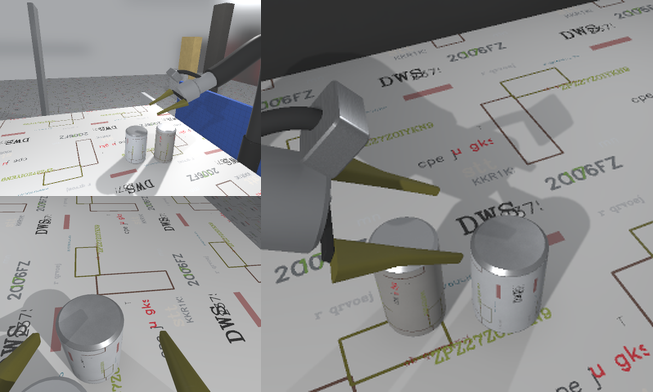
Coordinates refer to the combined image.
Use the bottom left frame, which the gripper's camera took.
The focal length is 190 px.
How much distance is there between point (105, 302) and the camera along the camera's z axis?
0.712 ft

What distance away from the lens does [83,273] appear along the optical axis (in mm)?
405

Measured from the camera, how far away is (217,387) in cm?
27.1

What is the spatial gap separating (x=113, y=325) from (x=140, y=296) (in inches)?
7.27

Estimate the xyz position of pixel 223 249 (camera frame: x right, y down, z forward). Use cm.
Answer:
(25.1, -11.8, 51.3)

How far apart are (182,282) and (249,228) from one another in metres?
2.083

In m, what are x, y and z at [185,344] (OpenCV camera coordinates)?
(0.092, 0.084, 0.313)

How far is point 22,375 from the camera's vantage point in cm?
25.7

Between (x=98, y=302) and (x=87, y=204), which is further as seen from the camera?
(x=87, y=204)

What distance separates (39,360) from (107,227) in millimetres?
407

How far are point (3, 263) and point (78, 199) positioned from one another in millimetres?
381

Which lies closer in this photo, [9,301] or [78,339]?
[78,339]

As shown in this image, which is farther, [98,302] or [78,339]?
[98,302]

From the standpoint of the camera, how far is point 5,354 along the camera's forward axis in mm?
274

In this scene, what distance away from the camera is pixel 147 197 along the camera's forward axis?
71.6 centimetres

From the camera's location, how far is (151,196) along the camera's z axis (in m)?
0.727

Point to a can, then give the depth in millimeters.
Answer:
(91, 336), 186 millimeters

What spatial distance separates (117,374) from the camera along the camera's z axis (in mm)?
271
